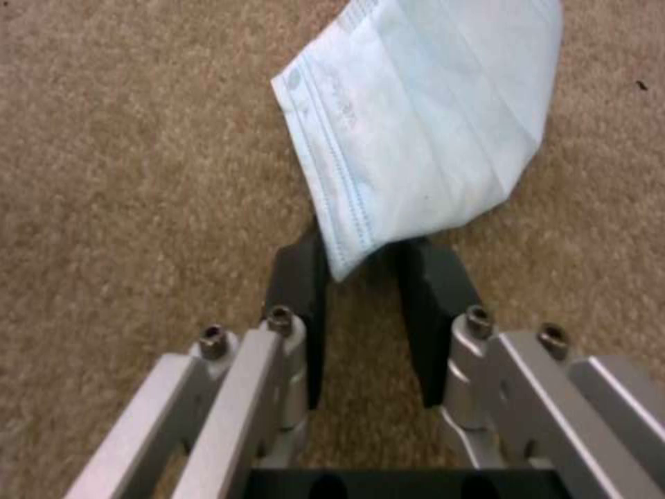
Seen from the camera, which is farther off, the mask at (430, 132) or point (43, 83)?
point (43, 83)
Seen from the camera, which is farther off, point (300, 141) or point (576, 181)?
point (576, 181)
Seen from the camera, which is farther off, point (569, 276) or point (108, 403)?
point (569, 276)
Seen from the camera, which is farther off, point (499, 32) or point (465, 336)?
point (499, 32)
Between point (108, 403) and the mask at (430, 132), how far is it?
0.123 metres
